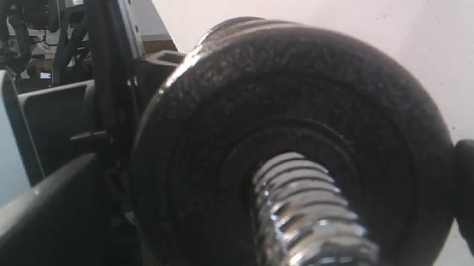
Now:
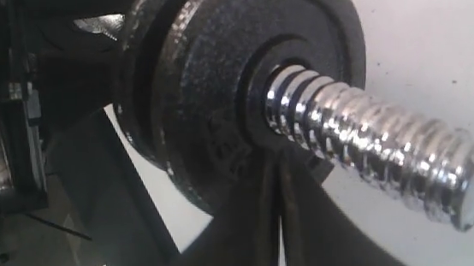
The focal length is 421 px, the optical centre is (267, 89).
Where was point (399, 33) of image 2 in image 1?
[473, 103]
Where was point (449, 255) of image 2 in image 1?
out of view
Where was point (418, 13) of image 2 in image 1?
out of view
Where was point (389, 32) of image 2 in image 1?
[465, 102]
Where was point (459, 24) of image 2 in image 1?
out of view
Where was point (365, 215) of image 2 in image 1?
out of view
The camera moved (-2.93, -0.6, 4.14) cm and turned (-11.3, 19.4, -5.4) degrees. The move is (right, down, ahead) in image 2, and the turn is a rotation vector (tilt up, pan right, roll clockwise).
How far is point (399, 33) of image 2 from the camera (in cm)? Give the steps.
Same point in image 1: (473, 103)
Lens distortion: small
Without the rotation = (473, 103) rotated by (11.3, -19.4, 5.4) degrees = (319, 33)
Shift in x = 319 - 399 = -80 px
Pixels from centre = 319 - 267 = 52 px
Depth = (focal length · move right - pixels from centre · move ahead) / shift = (421 · (-2.93) - 52 · 4.14) / (-80) = (-1233.53 - 215.28) / (-80) = -1448.81 / (-80) = 18.1 cm
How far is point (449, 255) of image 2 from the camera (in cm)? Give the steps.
Same point in image 1: out of view, so can't triangulate
Depth ≈ 17.0 cm
